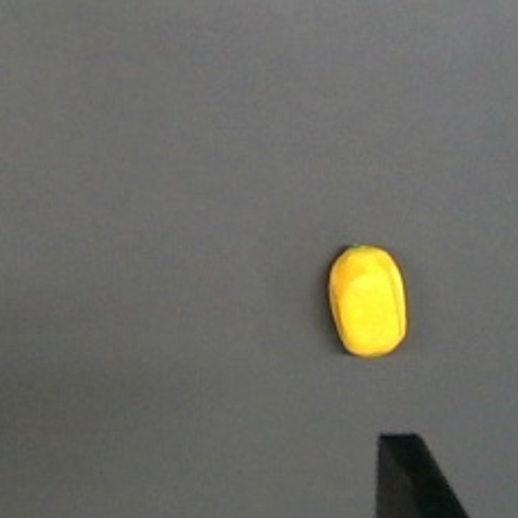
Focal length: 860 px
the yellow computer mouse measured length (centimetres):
8
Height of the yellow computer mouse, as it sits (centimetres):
4
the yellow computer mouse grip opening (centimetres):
5
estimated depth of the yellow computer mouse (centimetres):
59
